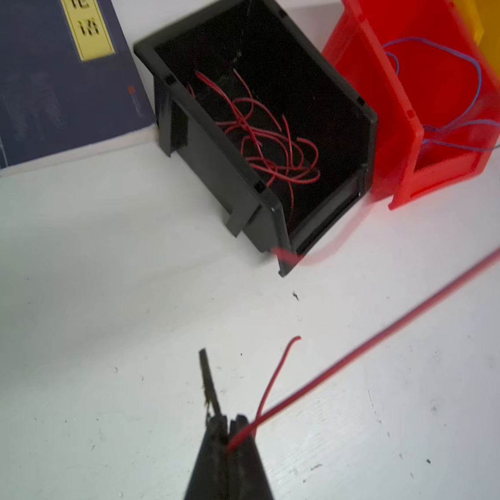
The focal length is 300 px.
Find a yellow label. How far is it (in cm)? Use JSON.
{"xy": [87, 24], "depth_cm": 26.8}
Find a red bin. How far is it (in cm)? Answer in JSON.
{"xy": [428, 94], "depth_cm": 31.4}
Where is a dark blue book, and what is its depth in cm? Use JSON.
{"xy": [64, 105], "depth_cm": 24.8}
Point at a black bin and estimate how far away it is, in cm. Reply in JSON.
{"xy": [243, 35], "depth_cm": 25.9}
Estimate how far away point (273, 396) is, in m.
0.239
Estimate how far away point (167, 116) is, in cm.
22.2
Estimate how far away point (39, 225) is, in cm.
23.2
